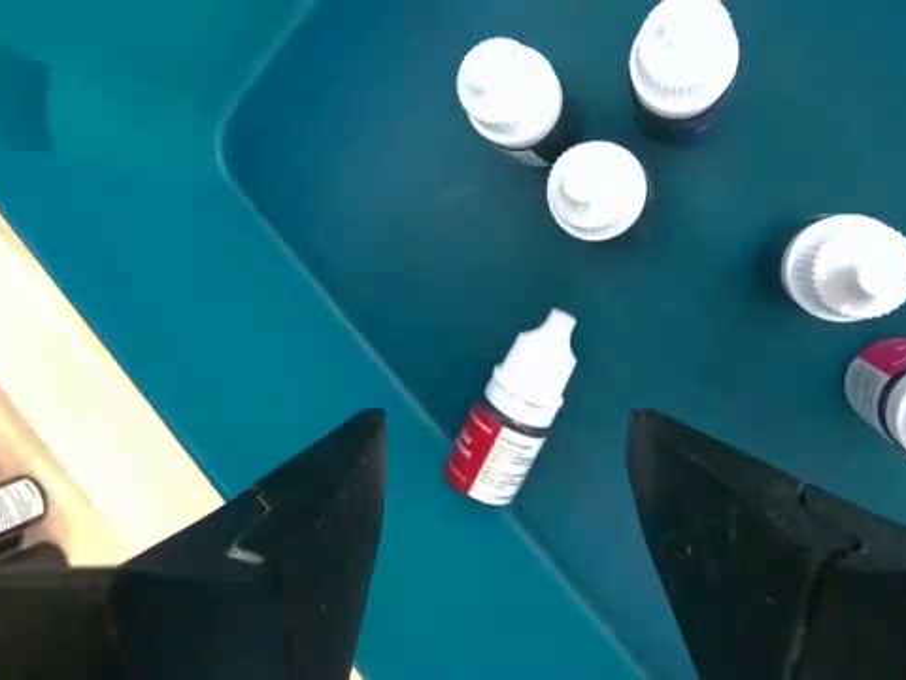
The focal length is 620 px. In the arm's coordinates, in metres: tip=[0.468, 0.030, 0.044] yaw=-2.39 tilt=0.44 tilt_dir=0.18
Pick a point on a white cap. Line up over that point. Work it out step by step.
White cap: pixel (852, 265)
Spot straight below the gripper: (557, 404)
Gap right in the image ≈ 0.051 m
Gap up in the image ≈ 0.031 m
Image right, in the arm's axes = (cos(yaw), sin(yaw)) = (cos(-2.39), sin(-2.39)) = (-0.731, -0.683)
Image up, in the arm's axes = (-sin(yaw), cos(yaw)) = (0.683, -0.731)
Move = gap right × image right + gap up × image up = 0.051 × (-0.731, -0.683) + 0.031 × (0.683, -0.731) = (-0.016, -0.057) m
New position = tip + move = (0.468, 0.030) + (-0.016, -0.057) = (0.452, -0.027) m
Length of the move = √((-0.016)² + (-0.057)²) = 0.059 m
Lined up before the move (within 0.02 m)? 0.059 ≥ 0.02, so no
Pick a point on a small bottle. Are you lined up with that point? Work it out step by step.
Small bottle: pixel (504, 431)
Spot straight below the gripper: (557, 404)
Gap right in the image ≈ -0.011 m
Gap up in the image ≈ -0.006 m
Image right, in the arm's axes = (cos(yaw), sin(yaw)) = (cos(-2.39), sin(-2.39)) = (-0.731, -0.683)
Image up, in the arm's axes = (-sin(yaw), cos(yaw)) = (0.683, -0.731)
Move = gap right × image right + gap up × image up = -0.011 × (-0.731, -0.683) + (-0.006) × (0.683, -0.731) = (0.004, 0.012) m
New position = tip + move = (0.468, 0.030) + (0.004, 0.012) = (0.472, 0.042) m
Length of the move = √(0.004² + 0.012²) = 0.013 m
Lined up (within 0.02 m)? 0.013 < 0.02, so yes
